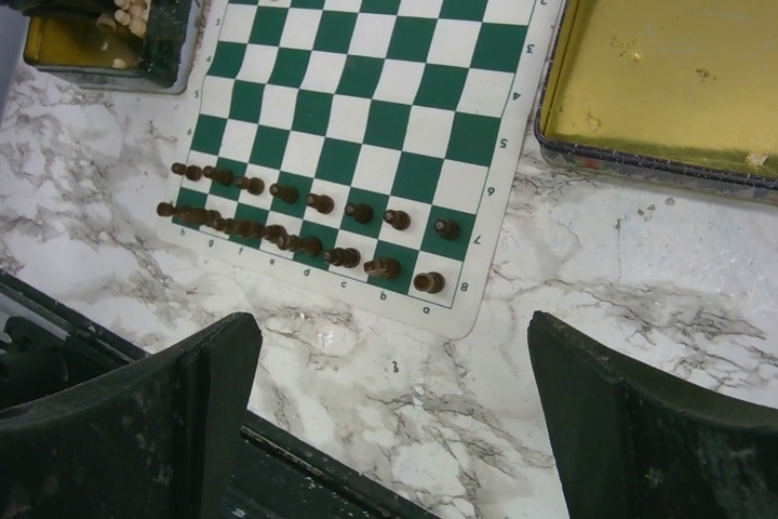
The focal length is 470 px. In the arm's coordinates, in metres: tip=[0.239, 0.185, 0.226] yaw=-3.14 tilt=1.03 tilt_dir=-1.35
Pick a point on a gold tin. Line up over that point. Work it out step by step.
Gold tin: pixel (702, 94)
Spot straight below the gripper: (502, 318)
Gap right in the image ≈ 0.138 m
Gap up in the image ≈ 0.145 m
Image right, in the arm's axes = (cos(yaw), sin(yaw)) = (cos(-3.14), sin(-3.14)) = (-1.000, -0.002)
Image up, in the arm's axes = (-sin(yaw), cos(yaw)) = (0.002, -1.000)
Move = gap right × image right + gap up × image up = 0.138 × (-1.000, -0.002) + 0.145 × (0.002, -1.000) = (-0.138, -0.145) m
New position = tip + move = (0.239, 0.185) + (-0.138, -0.145) = (0.101, 0.040) m
Length of the move = √((-0.138)² + (-0.145)²) = 0.200 m
Lined up already (within 0.02 m)? 0.200 ≥ 0.02, so no
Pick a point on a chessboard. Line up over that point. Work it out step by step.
Chessboard: pixel (343, 170)
Spot straight below the gripper: (502, 318)
Gap right in the image ≈ -0.129 m
Gap up in the image ≈ 0.126 m
Image right, in the arm's axes = (cos(yaw), sin(yaw)) = (cos(-3.14), sin(-3.14)) = (-1.000, -0.002)
Image up, in the arm's axes = (-sin(yaw), cos(yaw)) = (0.002, -1.000)
Move = gap right × image right + gap up × image up = -0.129 × (-1.000, -0.002) + 0.126 × (0.002, -1.000) = (0.129, -0.126) m
New position = tip + move = (0.239, 0.185) + (0.129, -0.126) = (0.368, 0.059) m
Length of the move = √(0.129² + (-0.126)²) = 0.180 m
Lined up already (within 0.02 m)? 0.180 ≥ 0.02, so no
